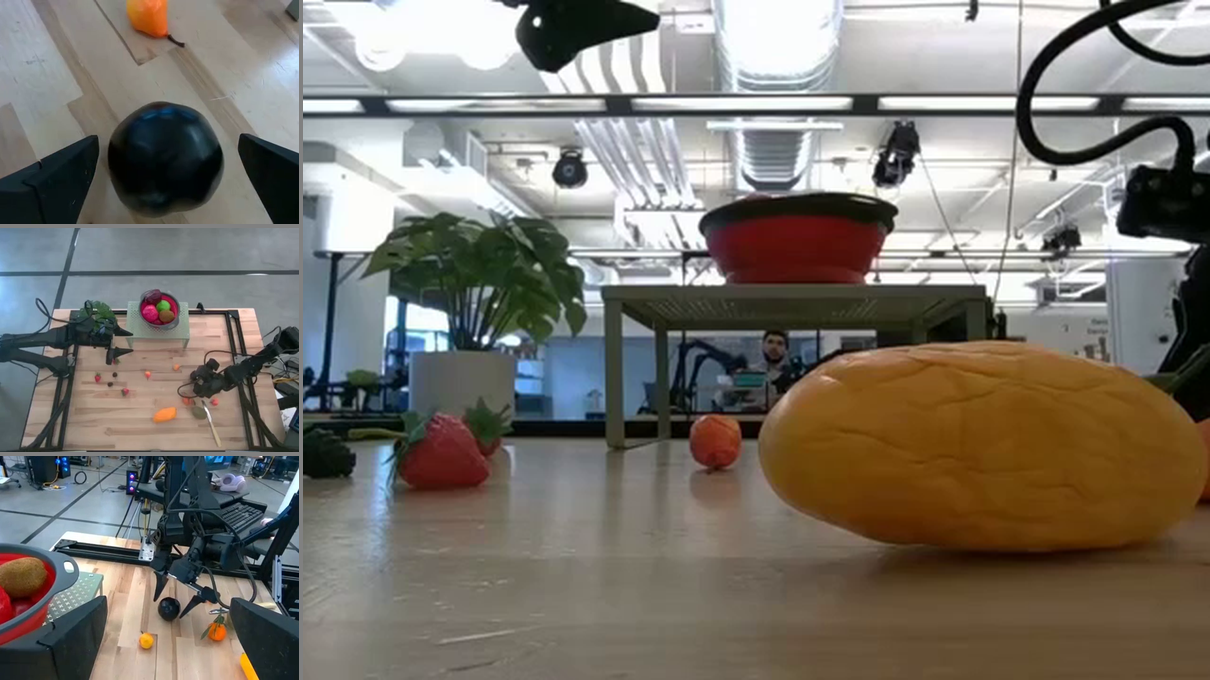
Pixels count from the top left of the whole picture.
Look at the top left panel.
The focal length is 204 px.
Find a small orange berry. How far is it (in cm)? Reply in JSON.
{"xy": [148, 15], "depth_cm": 14.1}
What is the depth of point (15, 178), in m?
0.062
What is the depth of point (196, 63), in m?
0.154
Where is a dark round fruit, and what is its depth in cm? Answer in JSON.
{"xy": [165, 158], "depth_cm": 8.2}
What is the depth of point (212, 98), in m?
0.146
